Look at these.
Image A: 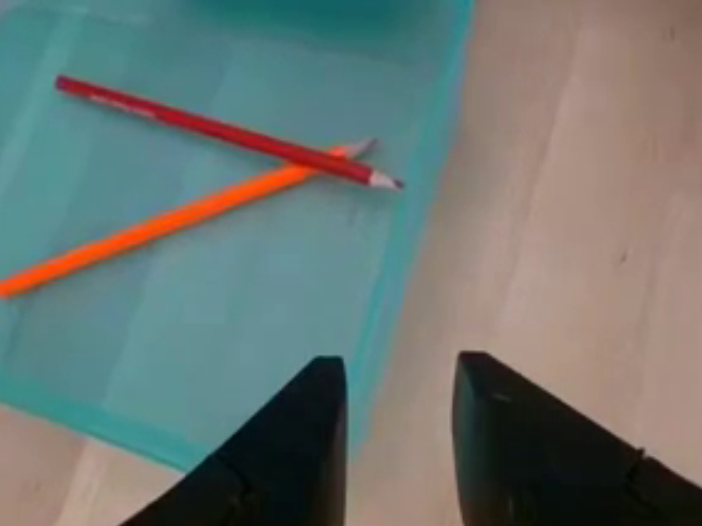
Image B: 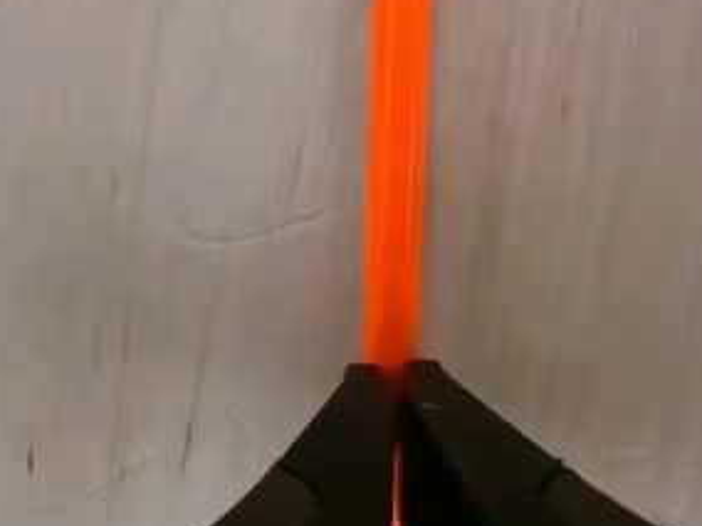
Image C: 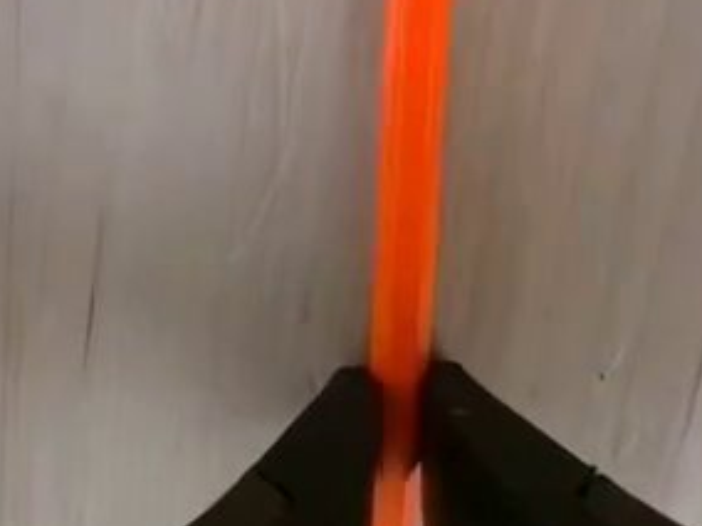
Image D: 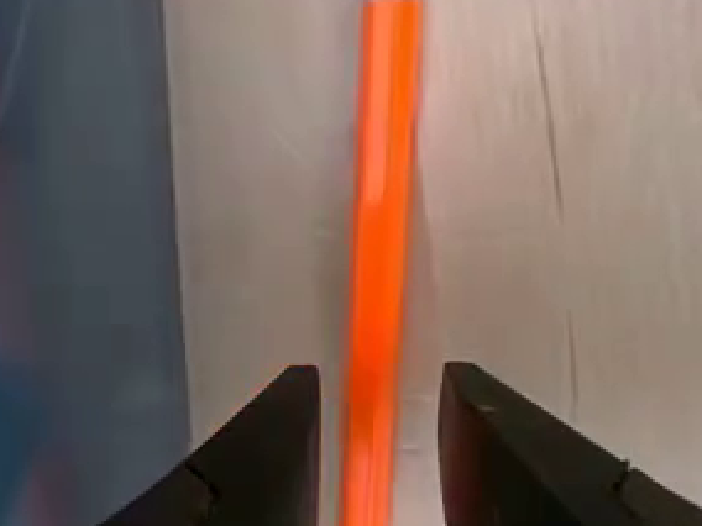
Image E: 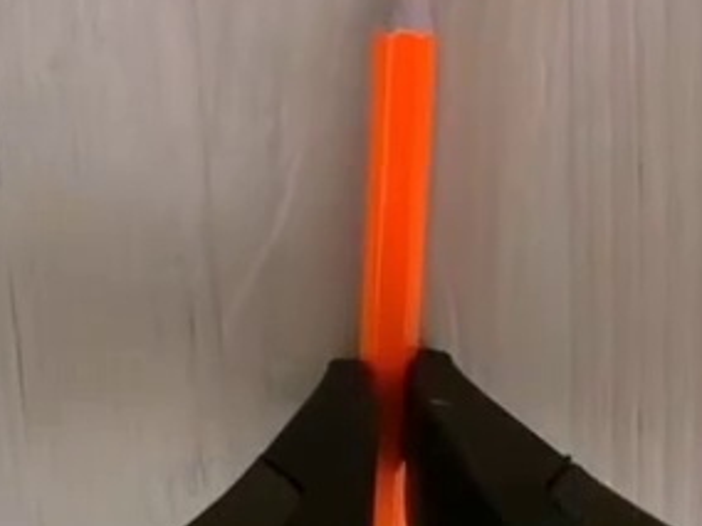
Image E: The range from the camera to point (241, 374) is 95 mm.
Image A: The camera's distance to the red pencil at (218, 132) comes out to 336 mm.
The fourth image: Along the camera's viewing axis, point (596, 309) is 110 mm out.
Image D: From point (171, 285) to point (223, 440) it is 50 mm.
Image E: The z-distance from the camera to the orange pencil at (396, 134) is 89 mm.
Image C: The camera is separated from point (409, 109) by 90 mm.
